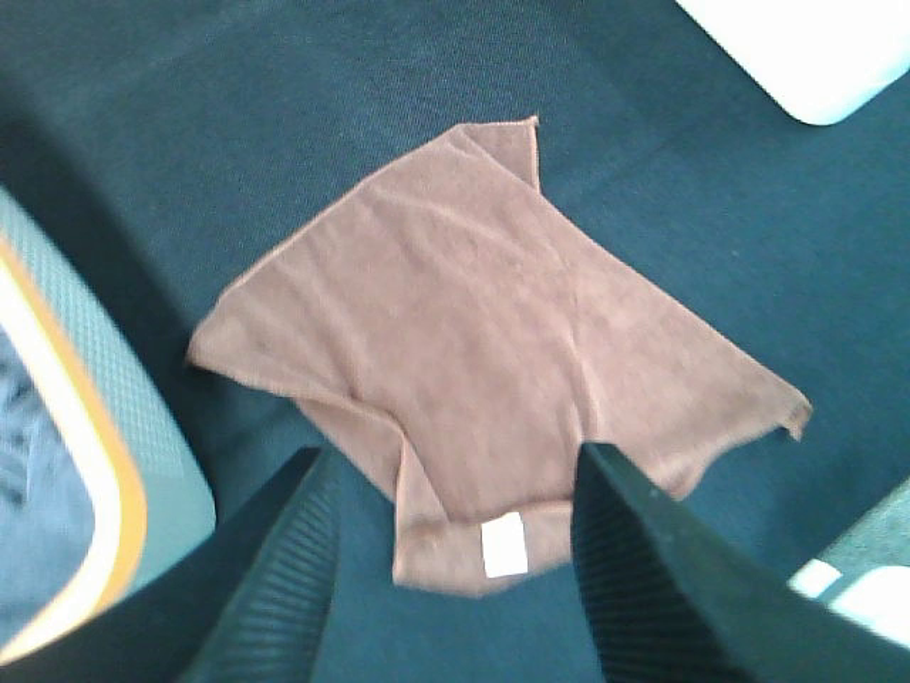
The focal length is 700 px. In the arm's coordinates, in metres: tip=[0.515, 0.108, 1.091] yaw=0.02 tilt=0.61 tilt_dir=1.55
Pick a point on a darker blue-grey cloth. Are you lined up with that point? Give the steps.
Darker blue-grey cloth: at (46, 505)
Going straight down, the gripper lands at: (424, 486)
Offset right in the picture ≈ -0.238 m
Offset up in the picture ≈ -0.012 m
Picture right, in the arm's axes = (cos(yaw), sin(yaw)) = (cos(0.02), sin(0.02)) = (1.000, 0.020)
Picture up, in the arm's axes = (-sin(yaw), cos(yaw)) = (-0.020, 1.000)
Move = offset right × picture right + offset up × picture up = -0.238 × (1.000, 0.020) + (-0.012) × (-0.020, 1.000) = (-0.238, -0.017) m
New position = tip + move = (0.515, 0.108) + (-0.238, -0.017) = (0.277, 0.091) m
Distance to move = √((-0.238)² + (-0.017)²) = 0.239 m
Lined up (within 0.02 m)? 0.239 ≥ 0.02, so no
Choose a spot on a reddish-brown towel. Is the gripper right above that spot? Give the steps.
Reddish-brown towel: at (441, 320)
Going straight down, the gripper lands at: (424, 486)
Offset right in the picture ≈ 0.010 m
Offset up in the picture ≈ 0.115 m
Picture right, in the arm's axes = (cos(yaw), sin(yaw)) = (cos(0.02), sin(0.02)) = (1.000, 0.020)
Picture up, in the arm's axes = (-sin(yaw), cos(yaw)) = (-0.020, 1.000)
Move = offset right × picture right + offset up × picture up = 0.010 × (1.000, 0.020) + 0.115 × (-0.020, 1.000) = (0.008, 0.115) m
New position = tip + move = (0.515, 0.108) + (0.008, 0.115) = (0.523, 0.223) m
Distance to move = √(0.008² + 0.115²) = 0.115 m
Lined up (within 0.02 m)? 0.115 ≥ 0.02, so no
